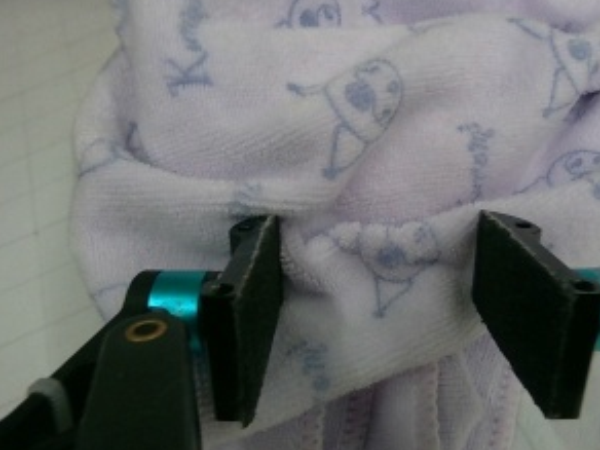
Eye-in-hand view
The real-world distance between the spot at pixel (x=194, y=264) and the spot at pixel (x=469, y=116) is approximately 82mm.
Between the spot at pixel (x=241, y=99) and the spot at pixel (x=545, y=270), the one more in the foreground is the spot at pixel (x=545, y=270).
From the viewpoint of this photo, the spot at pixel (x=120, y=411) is 55mm away.
